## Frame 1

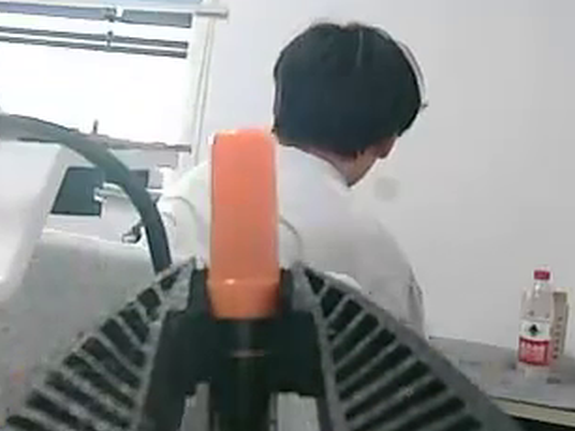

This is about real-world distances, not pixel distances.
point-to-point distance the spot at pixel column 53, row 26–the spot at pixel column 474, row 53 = 108 centimeters
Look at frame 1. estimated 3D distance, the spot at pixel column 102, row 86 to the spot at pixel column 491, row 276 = 107 centimeters
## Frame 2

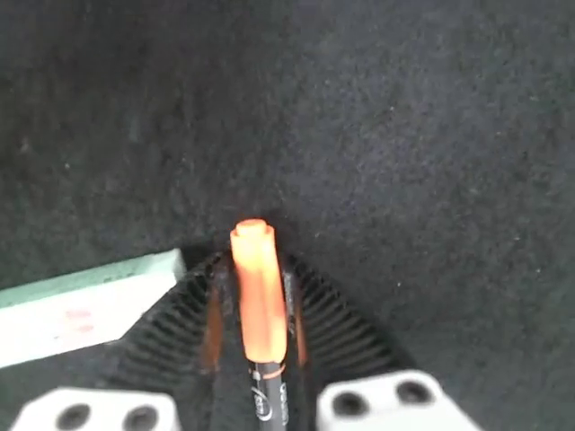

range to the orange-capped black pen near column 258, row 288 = 13 centimeters
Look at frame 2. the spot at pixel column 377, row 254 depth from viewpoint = 14 centimeters
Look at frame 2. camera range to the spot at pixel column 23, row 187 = 13 centimeters
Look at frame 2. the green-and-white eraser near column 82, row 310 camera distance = 13 centimeters
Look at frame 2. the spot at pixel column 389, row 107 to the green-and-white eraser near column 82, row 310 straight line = 12 centimeters
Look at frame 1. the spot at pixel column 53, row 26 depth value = 218 centimeters
